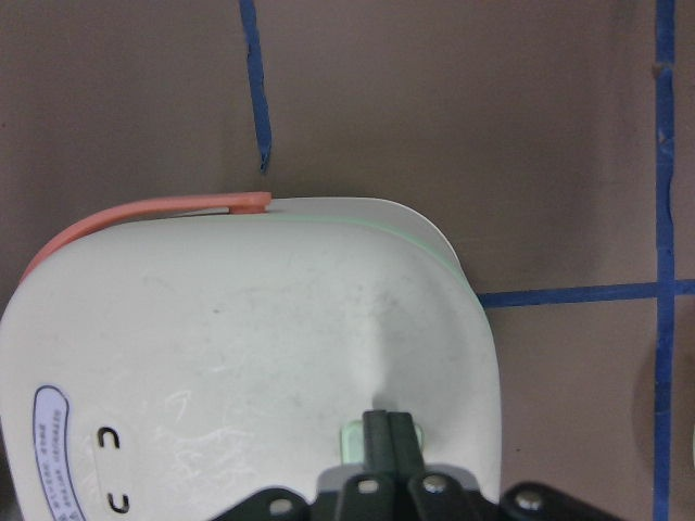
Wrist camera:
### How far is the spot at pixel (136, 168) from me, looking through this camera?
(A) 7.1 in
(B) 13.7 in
(B)

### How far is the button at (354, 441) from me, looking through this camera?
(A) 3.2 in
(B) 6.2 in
(B)

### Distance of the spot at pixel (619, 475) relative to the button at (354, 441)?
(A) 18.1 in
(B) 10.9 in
(B)

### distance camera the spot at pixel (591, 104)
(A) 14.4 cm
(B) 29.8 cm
(B)

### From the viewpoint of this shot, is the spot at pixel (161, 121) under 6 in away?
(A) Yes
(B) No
(B)

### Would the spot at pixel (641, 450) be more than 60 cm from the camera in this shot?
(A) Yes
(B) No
(B)

